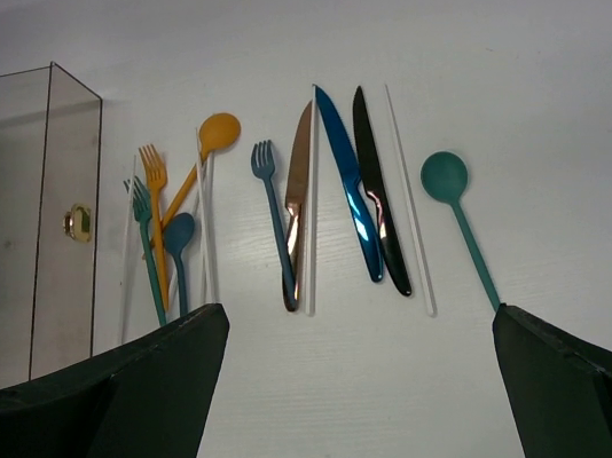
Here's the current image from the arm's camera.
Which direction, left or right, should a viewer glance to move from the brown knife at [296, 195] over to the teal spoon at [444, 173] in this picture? Right.
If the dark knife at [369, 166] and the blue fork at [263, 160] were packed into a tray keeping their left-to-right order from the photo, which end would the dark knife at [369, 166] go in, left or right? Right.
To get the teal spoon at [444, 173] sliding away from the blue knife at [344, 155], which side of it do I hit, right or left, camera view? Left.
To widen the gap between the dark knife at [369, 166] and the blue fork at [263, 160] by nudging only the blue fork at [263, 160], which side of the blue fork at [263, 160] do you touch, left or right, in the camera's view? Right.
